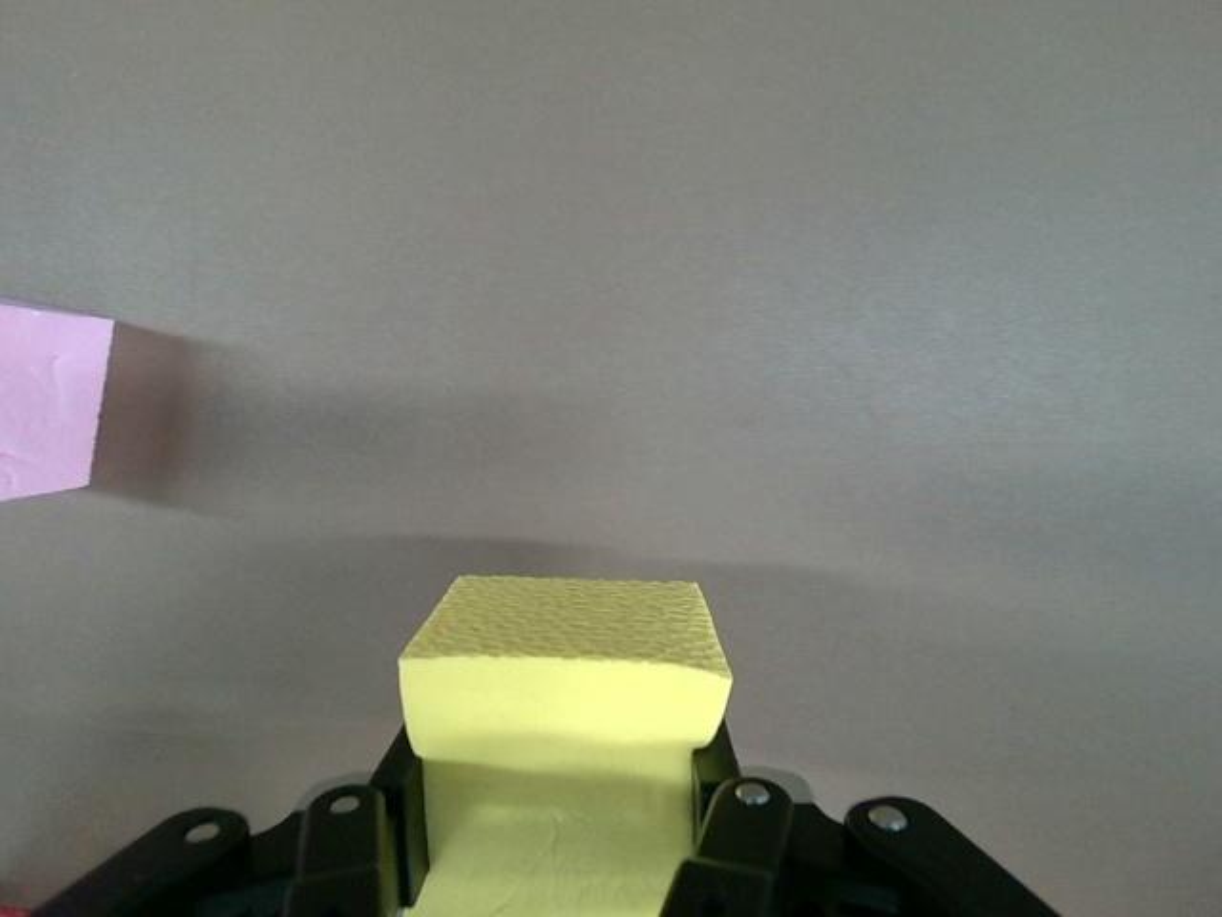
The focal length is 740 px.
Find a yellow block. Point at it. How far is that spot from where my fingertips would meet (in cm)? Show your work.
Where the fingertips would meet: pixel (566, 730), depth ≈ 16.4 cm
Yellow block: pixel (562, 698), depth ≈ 12.3 cm
Ahead = object depth - fingertip depth = 12.3 - 16.4 = -4.1 cm
Right of the fingertips ≈ 0.2 cm
Down from the fingertips ≈ -2.0 cm
Total distance = sqrt(ahead^2 + right^2 + down^2) = sqrt((-4.1)^2 + 0.2^2 + (-2.0)^2) = 4.6 cm
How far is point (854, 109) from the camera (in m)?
0.246
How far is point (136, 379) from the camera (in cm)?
25.6
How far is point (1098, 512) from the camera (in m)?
0.259
